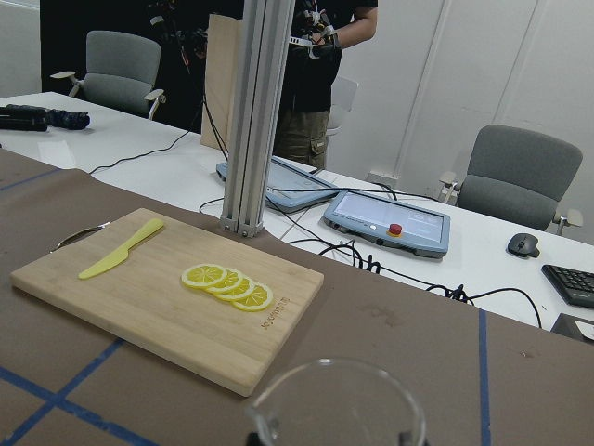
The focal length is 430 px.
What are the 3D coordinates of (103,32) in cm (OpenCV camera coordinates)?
(-114.0, -110.4, 250.8)

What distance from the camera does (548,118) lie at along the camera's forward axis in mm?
2210

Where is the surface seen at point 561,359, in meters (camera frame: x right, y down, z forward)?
(0.353, 0.185, 0.575)

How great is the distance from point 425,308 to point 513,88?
1997mm

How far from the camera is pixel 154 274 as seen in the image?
561 millimetres

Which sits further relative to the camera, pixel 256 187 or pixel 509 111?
pixel 509 111

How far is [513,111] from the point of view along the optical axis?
224.4 centimetres

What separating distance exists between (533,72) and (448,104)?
42.1 centimetres

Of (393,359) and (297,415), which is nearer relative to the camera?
(297,415)

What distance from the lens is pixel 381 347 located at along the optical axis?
53.7 cm

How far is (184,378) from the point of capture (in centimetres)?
44.4

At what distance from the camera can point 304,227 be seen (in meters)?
1.012

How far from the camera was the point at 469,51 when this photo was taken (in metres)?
2.198

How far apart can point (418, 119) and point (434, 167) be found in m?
0.298

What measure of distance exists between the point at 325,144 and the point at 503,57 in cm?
112.0

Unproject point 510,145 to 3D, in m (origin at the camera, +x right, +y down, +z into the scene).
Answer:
(0.959, -0.345, 1.941)

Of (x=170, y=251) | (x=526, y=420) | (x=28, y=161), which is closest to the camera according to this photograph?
(x=526, y=420)

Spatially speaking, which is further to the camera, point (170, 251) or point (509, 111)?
point (509, 111)

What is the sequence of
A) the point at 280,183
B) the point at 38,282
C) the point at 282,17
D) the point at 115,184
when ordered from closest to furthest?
the point at 38,282 → the point at 282,17 → the point at 115,184 → the point at 280,183

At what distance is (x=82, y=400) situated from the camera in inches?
15.87

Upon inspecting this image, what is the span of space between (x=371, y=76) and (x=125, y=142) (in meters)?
1.552

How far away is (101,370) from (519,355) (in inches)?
20.12

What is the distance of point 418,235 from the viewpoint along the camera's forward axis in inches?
39.53
